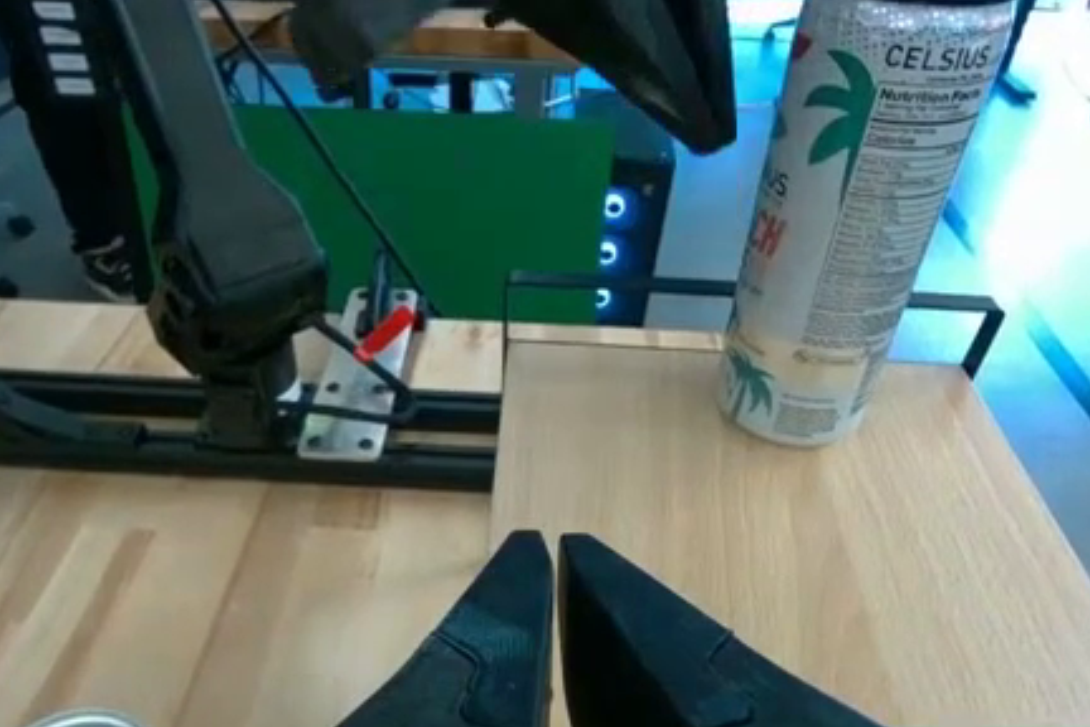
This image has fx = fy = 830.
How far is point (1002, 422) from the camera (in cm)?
188.1
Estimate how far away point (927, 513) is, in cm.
28.5
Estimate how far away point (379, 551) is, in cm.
46.4
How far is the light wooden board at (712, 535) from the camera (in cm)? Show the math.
Actual size ≈ 19.4 cm
Edge pixels: (492, 522), (1074, 557)
Size in the image = √((1074 - 492)² + (557 - 522)²) = 583 px
Depth = focal length × actual size / size in the image = 830 × 19.4 / 583 = 27.6 cm
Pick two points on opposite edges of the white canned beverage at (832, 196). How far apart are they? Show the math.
Actual size ≈ 5.4 cm
Edge pixels: (762, 177), (934, 226)
Size in the image = √((934 - 762)² + (226 - 177)²) = 179 px
